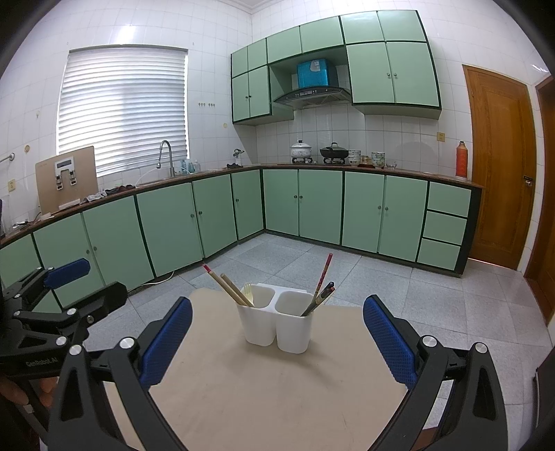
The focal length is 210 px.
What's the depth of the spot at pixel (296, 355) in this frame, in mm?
392mm

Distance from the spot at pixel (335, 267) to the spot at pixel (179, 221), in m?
1.313m

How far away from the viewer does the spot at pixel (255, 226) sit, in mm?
2350mm

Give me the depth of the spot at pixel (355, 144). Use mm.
2025mm

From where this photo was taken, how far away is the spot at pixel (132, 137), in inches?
59.2in

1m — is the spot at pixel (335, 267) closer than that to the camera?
no

